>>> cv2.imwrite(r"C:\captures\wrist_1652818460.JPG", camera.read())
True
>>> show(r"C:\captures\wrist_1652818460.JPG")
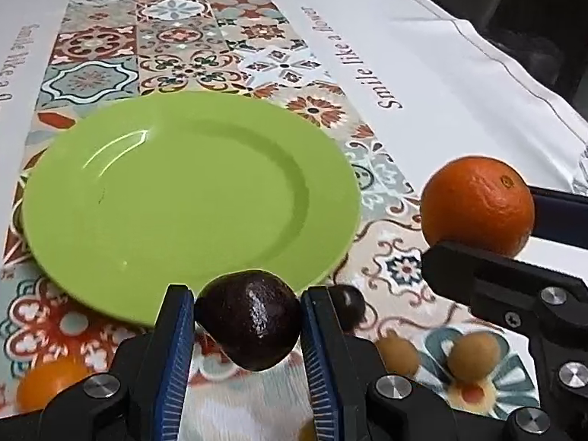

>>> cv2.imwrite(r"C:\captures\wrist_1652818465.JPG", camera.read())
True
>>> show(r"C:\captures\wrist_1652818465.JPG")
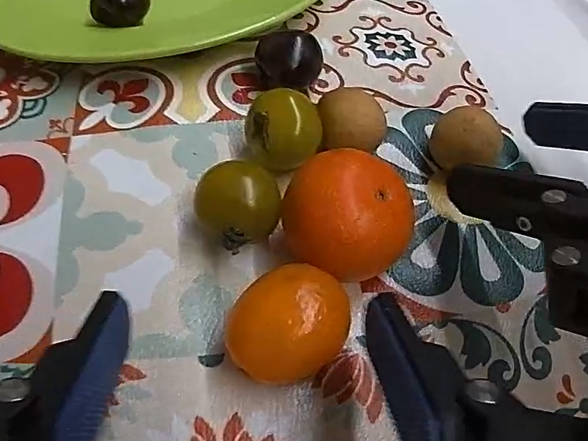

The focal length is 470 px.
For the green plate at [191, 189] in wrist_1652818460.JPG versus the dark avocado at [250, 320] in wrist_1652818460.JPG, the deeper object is the green plate.
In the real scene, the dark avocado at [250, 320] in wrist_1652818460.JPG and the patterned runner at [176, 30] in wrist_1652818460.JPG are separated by 19 inches, point to point.
